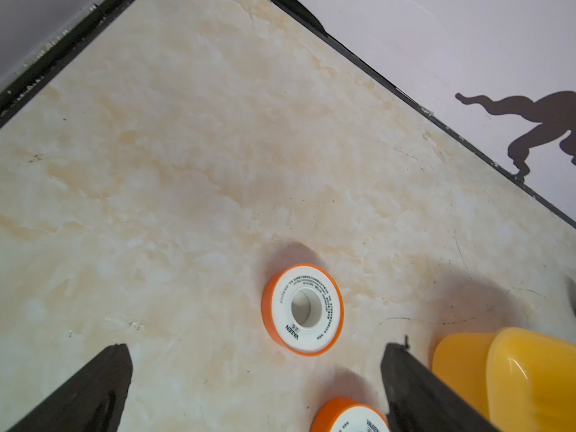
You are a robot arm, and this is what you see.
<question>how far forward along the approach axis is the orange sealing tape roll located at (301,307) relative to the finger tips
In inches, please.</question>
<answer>The orange sealing tape roll located at (301,307) is 5.1 in ahead.</answer>
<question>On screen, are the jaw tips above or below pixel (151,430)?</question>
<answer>The jaw tips appear above pixel (151,430) in the image.</answer>
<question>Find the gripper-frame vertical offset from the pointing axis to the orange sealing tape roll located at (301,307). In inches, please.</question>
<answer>The up/down offset of the orange sealing tape roll located at (301,307) from the tool axis, in the gripper's own frame, is 4.3 in down.</answer>
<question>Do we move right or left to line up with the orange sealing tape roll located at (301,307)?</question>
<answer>Going by the photo, right.</answer>
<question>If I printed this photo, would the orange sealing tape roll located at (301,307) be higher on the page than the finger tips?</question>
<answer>Yes.</answer>
